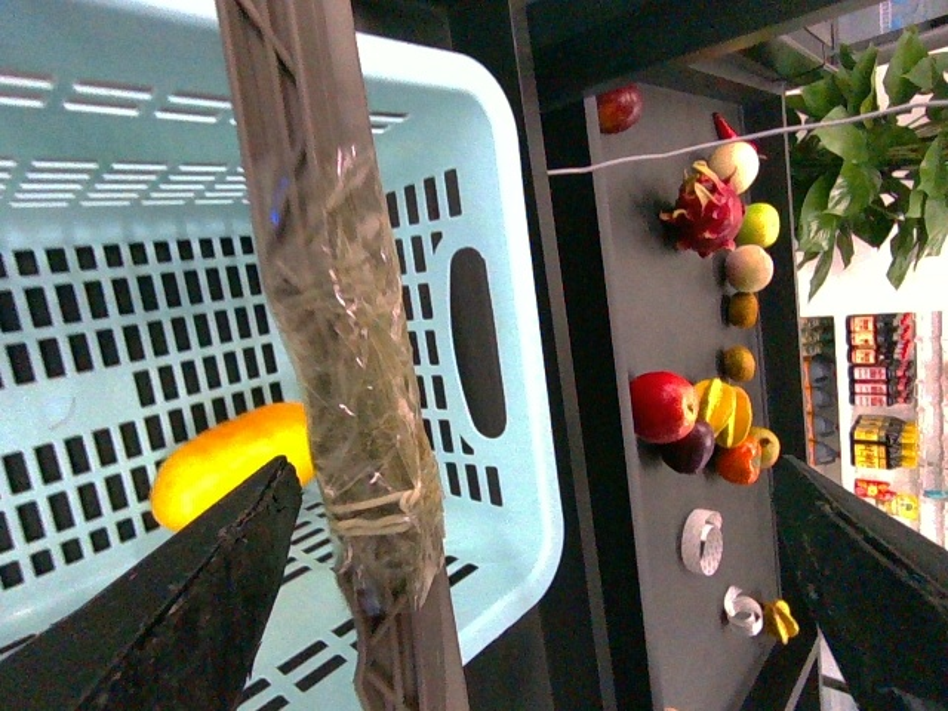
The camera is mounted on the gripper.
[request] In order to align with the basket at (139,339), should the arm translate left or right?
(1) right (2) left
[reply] 2
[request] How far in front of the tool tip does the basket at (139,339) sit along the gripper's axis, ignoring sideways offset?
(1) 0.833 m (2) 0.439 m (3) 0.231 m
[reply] 3
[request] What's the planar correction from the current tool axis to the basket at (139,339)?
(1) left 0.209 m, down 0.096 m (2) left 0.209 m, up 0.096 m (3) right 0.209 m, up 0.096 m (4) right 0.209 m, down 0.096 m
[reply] 1
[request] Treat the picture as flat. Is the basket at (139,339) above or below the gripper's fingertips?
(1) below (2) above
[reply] 2
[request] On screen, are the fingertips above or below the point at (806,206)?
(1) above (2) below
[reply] 2
